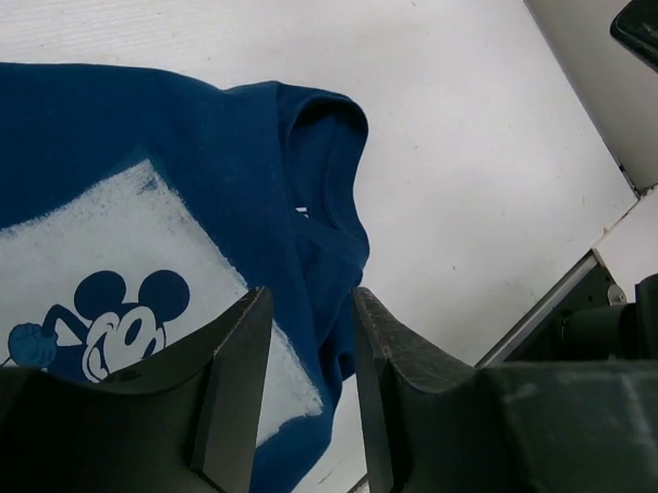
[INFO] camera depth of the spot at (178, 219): 251 millimetres
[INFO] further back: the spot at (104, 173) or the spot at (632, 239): the spot at (632, 239)
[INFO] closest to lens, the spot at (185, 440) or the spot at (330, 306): the spot at (185, 440)
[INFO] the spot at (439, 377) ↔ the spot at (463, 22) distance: 479 millimetres
